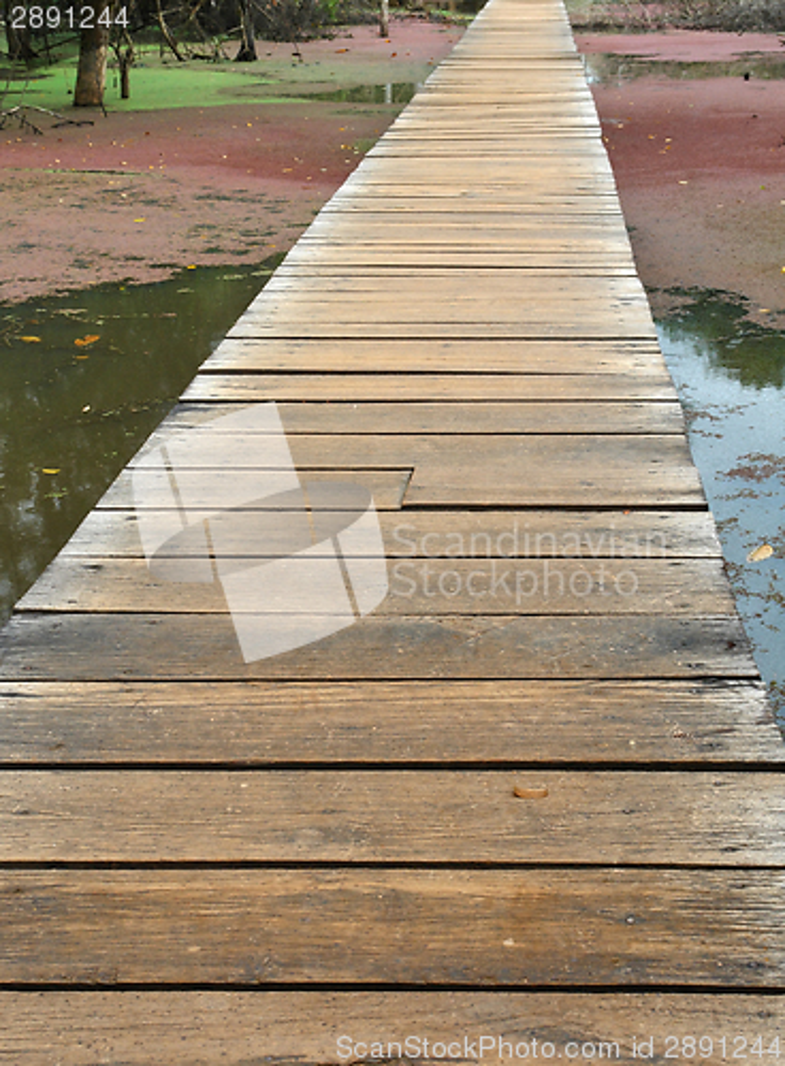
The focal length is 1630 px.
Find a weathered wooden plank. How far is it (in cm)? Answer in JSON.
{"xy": [402, 585], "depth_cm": 355.7}
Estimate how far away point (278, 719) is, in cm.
315.0
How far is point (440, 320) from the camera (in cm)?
519.2
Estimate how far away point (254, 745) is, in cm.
308.8
